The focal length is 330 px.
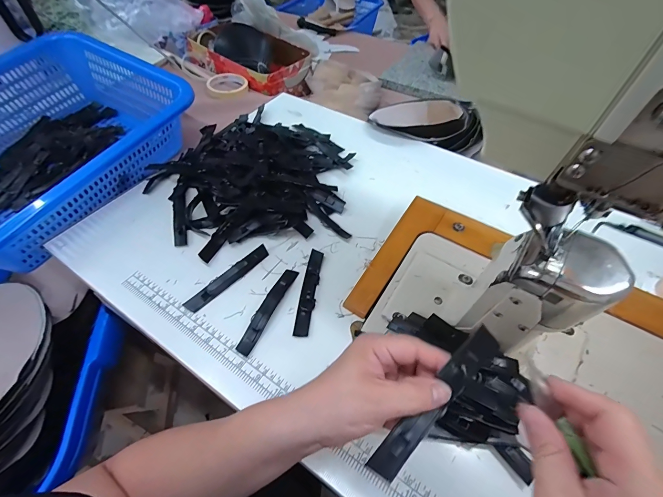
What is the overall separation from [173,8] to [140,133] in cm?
65.9

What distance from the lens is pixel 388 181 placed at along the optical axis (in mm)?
549

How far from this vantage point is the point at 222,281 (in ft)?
1.38

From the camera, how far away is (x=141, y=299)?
0.41 meters

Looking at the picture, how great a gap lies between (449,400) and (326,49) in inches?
44.39

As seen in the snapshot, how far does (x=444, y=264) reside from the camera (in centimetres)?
41.3

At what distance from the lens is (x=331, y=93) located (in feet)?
2.62

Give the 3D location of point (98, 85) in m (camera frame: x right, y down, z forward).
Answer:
(-0.491, -0.343, 0.693)

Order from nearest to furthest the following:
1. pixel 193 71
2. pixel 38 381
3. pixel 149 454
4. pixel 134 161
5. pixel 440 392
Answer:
pixel 440 392
pixel 149 454
pixel 38 381
pixel 134 161
pixel 193 71

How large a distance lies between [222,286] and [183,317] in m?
0.06

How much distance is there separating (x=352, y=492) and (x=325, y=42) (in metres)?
1.21

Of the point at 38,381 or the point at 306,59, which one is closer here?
the point at 38,381

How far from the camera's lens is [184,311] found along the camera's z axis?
1.318 feet

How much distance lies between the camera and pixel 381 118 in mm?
641

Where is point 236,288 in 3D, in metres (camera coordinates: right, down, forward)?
(-0.122, 0.052, 0.422)

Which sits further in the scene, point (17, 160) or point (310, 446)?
point (17, 160)

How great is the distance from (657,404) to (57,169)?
89.4 cm

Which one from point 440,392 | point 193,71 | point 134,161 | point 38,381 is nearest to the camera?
point 440,392

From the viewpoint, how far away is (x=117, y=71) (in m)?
0.72

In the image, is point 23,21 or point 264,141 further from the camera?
point 23,21

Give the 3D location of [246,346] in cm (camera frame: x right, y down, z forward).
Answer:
(-9.6, 11.1, 37.2)

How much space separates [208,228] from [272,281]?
0.14 m

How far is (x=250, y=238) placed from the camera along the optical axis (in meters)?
0.47
